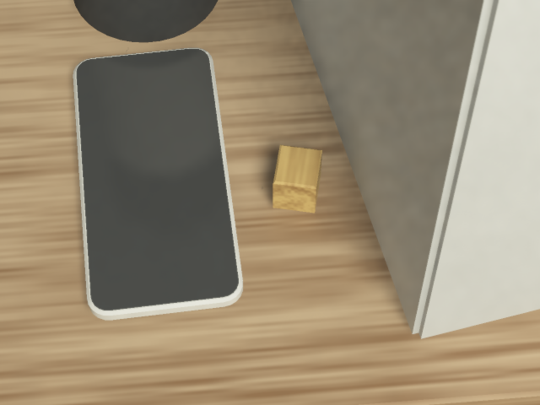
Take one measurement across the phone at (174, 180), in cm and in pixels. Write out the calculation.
Physical size ≈ 7.7 cm
Edges: (80, 191), (227, 175)
Apparent size = √((227 − 80)² + (191 − 175)²) = 148 px
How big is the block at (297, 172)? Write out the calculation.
Physical size ≈ 3.2 cm
Edges: (293, 209), (300, 148)
Apparent size = √((300 − 293)² + (209 − 148)²) = 61 px
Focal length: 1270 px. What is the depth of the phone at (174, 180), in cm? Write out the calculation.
Depth = focal length × physical size / apparent size = 1270 × 7.7 / 148 = 66.1 cm
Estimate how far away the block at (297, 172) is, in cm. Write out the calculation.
Depth = focal length × physical size / apparent size = 1270 × 3.2 / 61 = 66.6 cm
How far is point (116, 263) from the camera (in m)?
0.64
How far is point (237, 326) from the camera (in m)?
0.63
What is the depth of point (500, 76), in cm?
44.4
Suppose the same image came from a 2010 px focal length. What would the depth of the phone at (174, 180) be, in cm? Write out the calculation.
Depth = focal length × physical size / apparent size = 2010 × 7.7 / 148 = 104.6 cm
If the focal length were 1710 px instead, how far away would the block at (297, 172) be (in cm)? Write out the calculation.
Depth = focal length × physical size / apparent size = 1710 × 3.2 / 61 = 89.7 cm
